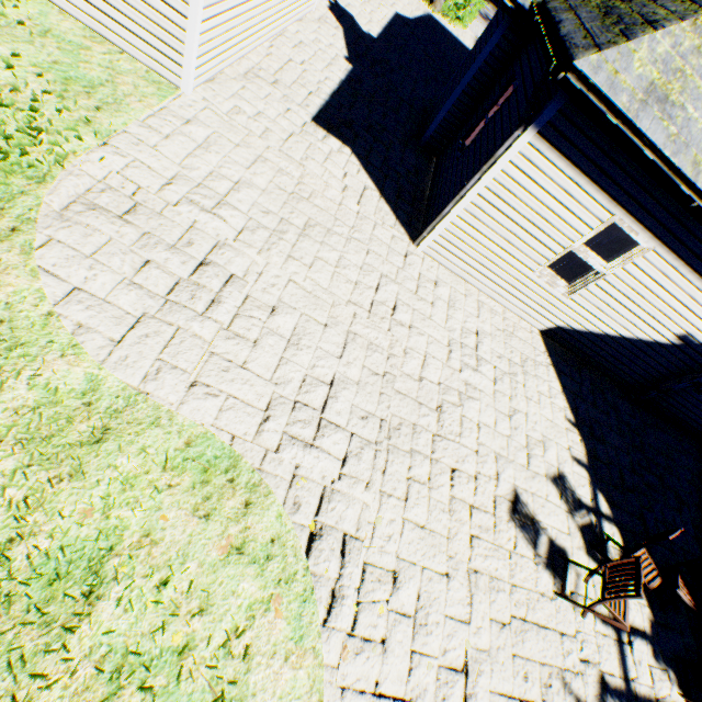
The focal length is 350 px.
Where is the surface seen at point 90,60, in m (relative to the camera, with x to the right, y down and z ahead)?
(-3.86, -4.29, 5.20)

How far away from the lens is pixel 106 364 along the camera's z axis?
3518mm

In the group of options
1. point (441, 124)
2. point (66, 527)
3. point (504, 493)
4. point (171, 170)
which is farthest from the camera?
point (441, 124)

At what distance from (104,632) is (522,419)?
20.5ft

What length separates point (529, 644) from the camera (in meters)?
4.40

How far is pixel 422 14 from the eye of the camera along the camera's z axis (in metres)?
15.9

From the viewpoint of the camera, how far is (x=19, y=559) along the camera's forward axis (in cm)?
266

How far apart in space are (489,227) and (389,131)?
4470 millimetres

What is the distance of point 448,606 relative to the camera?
13.5 feet

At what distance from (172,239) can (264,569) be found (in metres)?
3.99

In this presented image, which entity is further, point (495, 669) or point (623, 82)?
point (623, 82)

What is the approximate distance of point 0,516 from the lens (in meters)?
2.71

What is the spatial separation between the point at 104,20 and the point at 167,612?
7910mm

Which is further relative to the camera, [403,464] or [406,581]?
[403,464]

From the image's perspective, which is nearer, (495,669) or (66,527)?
(66,527)

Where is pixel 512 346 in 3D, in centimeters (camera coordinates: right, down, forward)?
(335, -10, 726)

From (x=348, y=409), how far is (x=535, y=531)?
137 inches

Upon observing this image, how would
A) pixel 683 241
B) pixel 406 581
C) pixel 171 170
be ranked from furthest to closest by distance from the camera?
pixel 683 241
pixel 171 170
pixel 406 581

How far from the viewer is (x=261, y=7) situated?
6805 mm

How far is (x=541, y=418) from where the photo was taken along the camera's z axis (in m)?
6.62

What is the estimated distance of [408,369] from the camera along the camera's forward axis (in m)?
5.52

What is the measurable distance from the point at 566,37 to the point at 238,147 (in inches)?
202

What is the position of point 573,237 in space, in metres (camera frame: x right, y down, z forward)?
(3.93, -2.01, 6.21)
